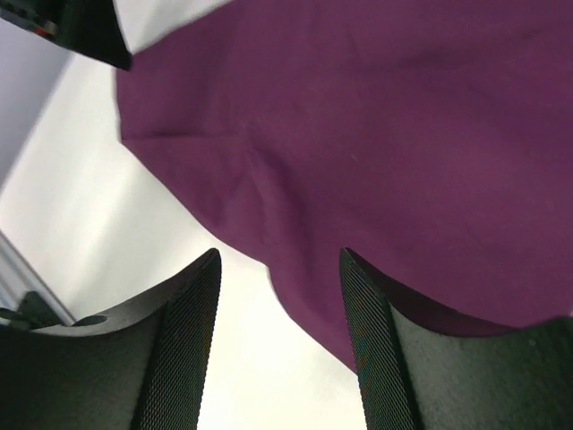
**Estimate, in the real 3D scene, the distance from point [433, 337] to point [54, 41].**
360 mm

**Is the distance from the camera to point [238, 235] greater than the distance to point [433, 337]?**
yes

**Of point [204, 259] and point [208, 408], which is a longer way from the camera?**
point [208, 408]

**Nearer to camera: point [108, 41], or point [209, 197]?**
point [108, 41]

